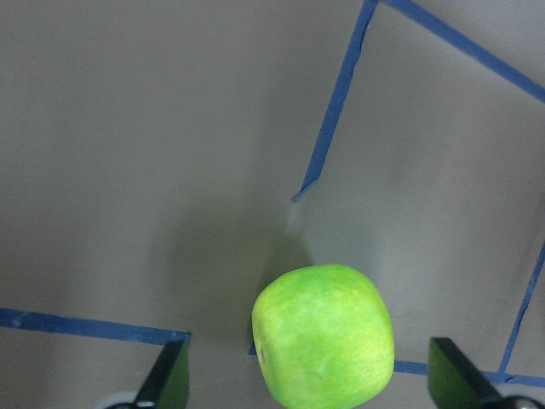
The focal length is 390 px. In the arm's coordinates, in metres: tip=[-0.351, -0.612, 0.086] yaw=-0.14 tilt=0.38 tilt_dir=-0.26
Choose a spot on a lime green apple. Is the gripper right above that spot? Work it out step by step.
Lime green apple: at (322, 323)
Spot straight below the gripper: (240, 277)
Gap right in the picture ≈ 0.024 m
Gap up in the picture ≈ -0.008 m
Picture right, in the arm's axes = (cos(yaw), sin(yaw)) = (cos(-0.14), sin(-0.14)) = (0.990, -0.140)
Picture up, in the arm's axes = (-sin(yaw), cos(yaw)) = (0.140, 0.990)
Move = gap right · picture right + gap up · picture up = 0.024 · (0.990, -0.140) + (-0.008) · (0.140, 0.990) = (0.023, -0.011) m
Goal = tip + move = (-0.351, -0.612) + (0.023, -0.011) = (-0.328, -0.623) m
Length of the move = √(0.023² + (-0.011)²) = 0.025 m
Lined up (within 0.02 m)? 0.025 ≥ 0.02, so no
